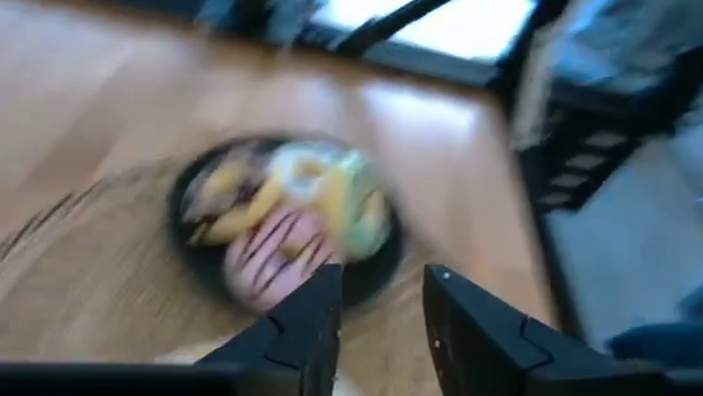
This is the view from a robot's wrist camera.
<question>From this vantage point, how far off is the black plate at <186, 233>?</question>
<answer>307 millimetres</answer>
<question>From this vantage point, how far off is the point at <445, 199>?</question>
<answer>442 millimetres</answer>
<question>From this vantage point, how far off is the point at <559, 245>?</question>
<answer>423 millimetres</answer>
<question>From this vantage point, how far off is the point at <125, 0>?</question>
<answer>559 millimetres</answer>
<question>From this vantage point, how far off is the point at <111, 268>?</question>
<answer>308 millimetres</answer>
